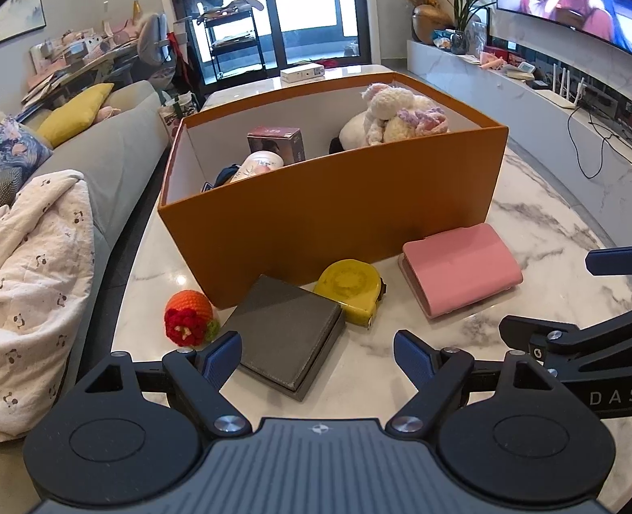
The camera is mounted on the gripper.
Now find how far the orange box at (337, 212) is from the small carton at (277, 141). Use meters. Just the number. 0.120
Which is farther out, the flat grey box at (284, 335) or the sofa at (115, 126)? sofa
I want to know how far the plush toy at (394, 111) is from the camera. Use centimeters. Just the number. 21.2
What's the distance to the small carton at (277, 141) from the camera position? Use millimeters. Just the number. 283
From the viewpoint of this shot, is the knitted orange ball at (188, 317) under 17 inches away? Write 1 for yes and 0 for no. 1
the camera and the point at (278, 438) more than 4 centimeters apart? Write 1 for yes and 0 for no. 1
